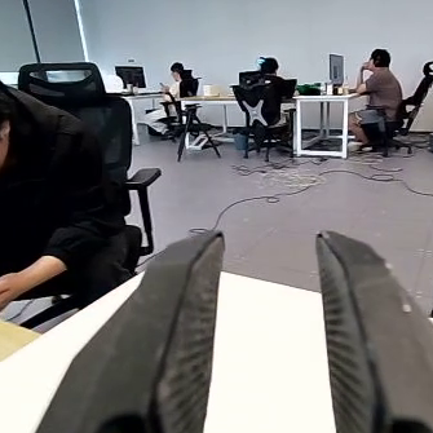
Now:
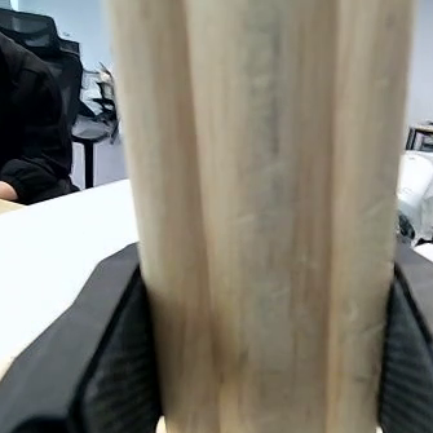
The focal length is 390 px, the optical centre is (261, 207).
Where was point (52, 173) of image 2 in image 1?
[100, 235]
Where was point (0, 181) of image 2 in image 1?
[47, 256]
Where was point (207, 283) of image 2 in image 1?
out of view
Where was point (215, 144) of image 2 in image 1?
out of view
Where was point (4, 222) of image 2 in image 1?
out of view
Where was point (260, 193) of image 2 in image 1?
out of view
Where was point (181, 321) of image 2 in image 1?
out of view
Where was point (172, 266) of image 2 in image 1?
out of view
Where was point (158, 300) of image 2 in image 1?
out of view
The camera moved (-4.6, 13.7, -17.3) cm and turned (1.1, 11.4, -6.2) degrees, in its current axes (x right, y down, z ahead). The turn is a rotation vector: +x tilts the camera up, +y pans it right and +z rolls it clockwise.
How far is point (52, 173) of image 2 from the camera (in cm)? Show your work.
Match in image 1: (100, 235)
Lens distortion: small
Without the rotation = (100, 235) rotated by (-1.1, -11.4, 6.2) degrees = (-3, 222)
Disparity in x = -3 − 52 = -55 px
Pixels from centre = -3 − 261 = -264 px
Depth = (focal length × move right − pixels from centre × move ahead) ÷ disparity = (390 × (-4.6) − (-264) × (-17.3)) ÷ (-55) = (-1794 − 4567.2) ÷ (-55) = -6361.2 ÷ (-55) = 115.7 cm
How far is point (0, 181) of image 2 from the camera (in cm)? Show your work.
Match in image 1: (47, 256)
Lens distortion: small
Without the rotation = (47, 256) rotated by (-1.1, -11.4, 6.2) degrees = (-74, 240)
Disparity in x = -74 − 0 = -74 px
Pixels from centre = -74 − 261 = -335 px
Depth = (focal length × move right − pixels from centre × move ahead) ÷ disparity = (390 × (-4.6) − (-335) × (-17.3)) ÷ (-74) = (-1794 − 5795.5) ÷ (-74) = -7589.5 ÷ (-74) = 102.6 cm
